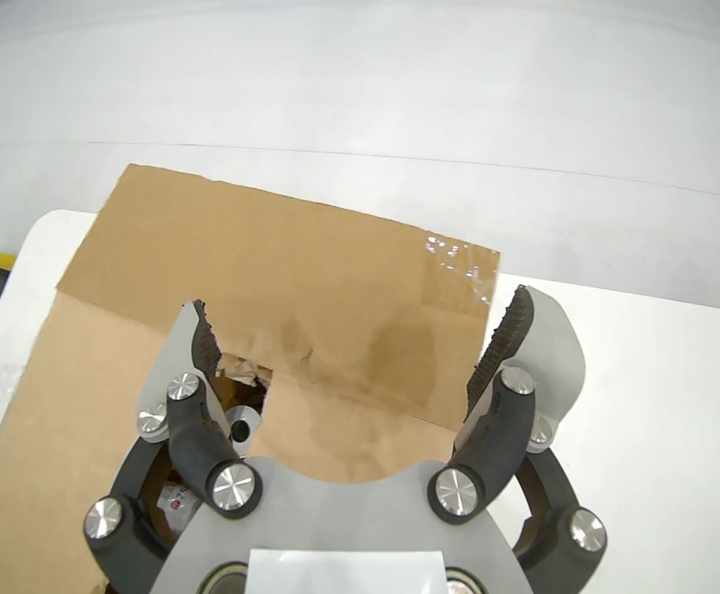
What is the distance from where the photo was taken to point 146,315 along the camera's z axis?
0.16m

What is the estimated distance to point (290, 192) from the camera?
3.671 feet

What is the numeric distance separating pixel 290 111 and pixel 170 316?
1315 millimetres

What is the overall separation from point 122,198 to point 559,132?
138.5 cm

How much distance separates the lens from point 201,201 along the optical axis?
173mm

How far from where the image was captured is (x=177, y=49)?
1.36 metres

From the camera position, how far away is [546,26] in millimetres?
1206

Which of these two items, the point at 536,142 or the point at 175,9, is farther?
the point at 175,9

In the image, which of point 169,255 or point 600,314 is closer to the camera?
point 169,255

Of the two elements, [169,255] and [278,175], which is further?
[278,175]

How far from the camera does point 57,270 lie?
0.40m

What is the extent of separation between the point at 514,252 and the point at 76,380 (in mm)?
1071

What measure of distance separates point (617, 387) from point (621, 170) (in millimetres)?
1127

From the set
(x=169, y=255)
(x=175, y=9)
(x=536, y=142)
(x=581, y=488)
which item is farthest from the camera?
(x=175, y=9)

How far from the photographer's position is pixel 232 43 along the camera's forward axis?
133.0 centimetres

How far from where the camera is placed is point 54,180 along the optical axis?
1273 mm

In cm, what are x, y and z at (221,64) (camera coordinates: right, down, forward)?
(-64.2, -106.3, 130.5)

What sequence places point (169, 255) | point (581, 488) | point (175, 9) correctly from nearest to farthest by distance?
1. point (169, 255)
2. point (581, 488)
3. point (175, 9)

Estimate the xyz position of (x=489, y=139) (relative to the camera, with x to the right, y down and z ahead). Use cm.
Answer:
(48.0, -58.7, 109.9)

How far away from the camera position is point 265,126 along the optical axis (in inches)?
47.36

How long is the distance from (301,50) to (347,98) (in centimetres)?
36.5

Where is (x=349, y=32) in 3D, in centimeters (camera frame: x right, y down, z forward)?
(-5.6, -119.0, 127.9)

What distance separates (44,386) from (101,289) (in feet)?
0.30
